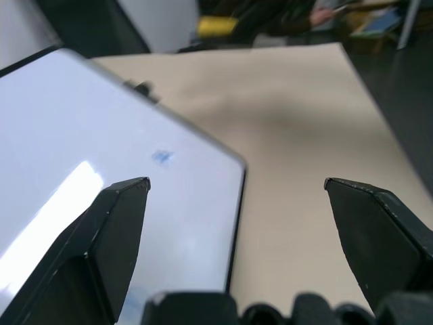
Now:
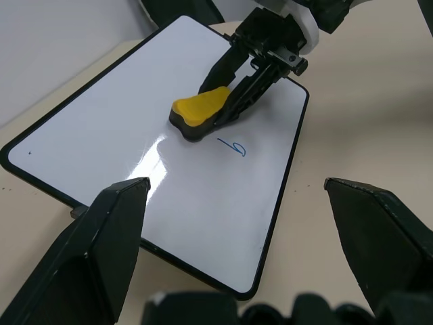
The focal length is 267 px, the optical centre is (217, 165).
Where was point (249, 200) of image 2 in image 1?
out of view
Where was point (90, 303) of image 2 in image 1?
on the gripper
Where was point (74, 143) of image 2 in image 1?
out of view
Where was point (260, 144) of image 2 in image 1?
[177, 276]
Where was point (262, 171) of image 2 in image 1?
out of view
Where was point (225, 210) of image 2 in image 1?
out of view
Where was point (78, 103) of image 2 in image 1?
out of view
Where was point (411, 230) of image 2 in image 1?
on the gripper
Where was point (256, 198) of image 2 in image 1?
out of view
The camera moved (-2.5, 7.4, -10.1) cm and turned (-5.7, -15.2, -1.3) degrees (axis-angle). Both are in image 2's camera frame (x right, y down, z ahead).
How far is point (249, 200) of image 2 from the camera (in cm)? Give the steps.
In image 1: out of view, so can't triangulate
Estimated depth: about 23.4 cm
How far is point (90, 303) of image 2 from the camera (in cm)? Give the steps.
In image 1: it moves with the camera, so can't triangulate
Estimated depth: about 6.4 cm
